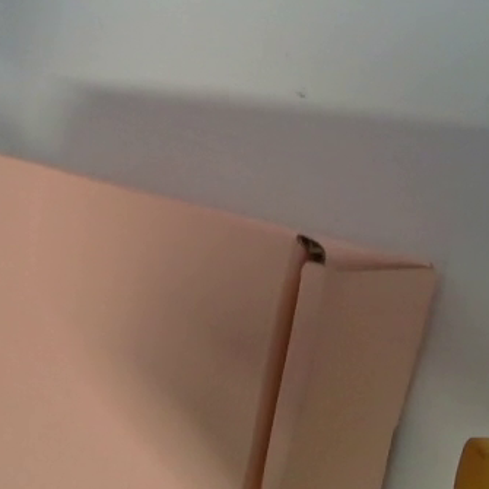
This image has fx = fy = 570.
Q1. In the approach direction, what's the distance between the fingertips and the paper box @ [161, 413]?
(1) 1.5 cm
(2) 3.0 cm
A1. (1) 1.5 cm

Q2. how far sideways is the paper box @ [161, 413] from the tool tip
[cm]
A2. left: 0.6 cm

